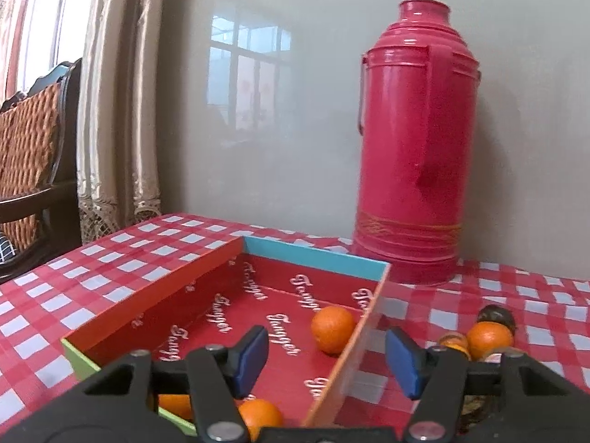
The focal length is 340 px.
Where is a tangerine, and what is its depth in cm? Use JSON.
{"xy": [332, 325], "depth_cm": 26.7}
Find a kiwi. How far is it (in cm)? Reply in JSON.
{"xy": [491, 312], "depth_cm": 29.3}
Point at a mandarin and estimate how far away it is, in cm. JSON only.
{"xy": [486, 337], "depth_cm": 25.9}
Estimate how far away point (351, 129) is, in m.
0.54
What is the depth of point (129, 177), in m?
0.65
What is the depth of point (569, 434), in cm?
4.7
